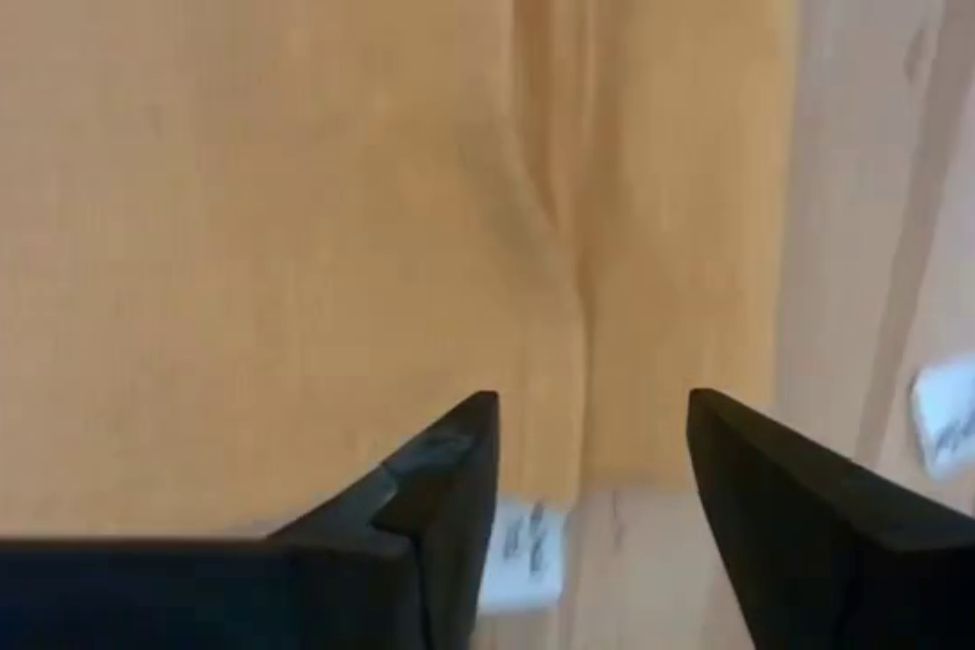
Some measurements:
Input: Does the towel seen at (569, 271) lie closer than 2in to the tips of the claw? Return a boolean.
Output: False
